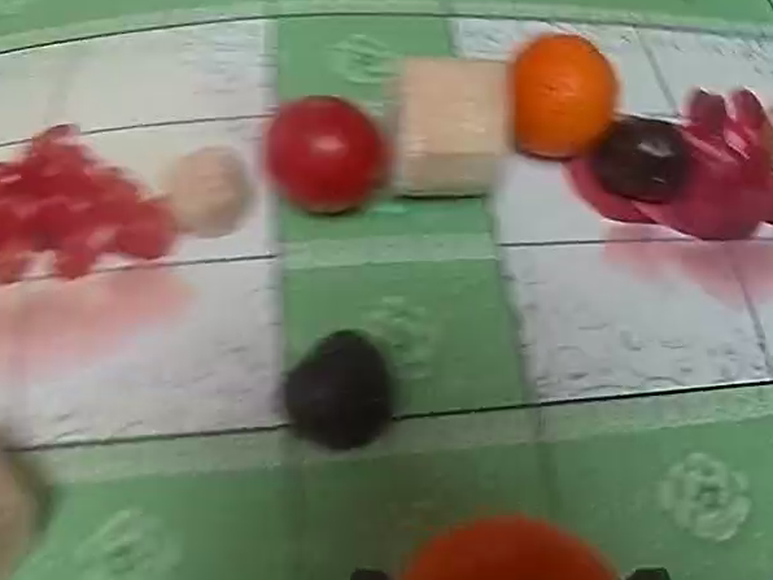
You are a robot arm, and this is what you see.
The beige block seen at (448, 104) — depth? Around 184 millimetres
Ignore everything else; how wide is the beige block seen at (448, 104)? Around 28 millimetres
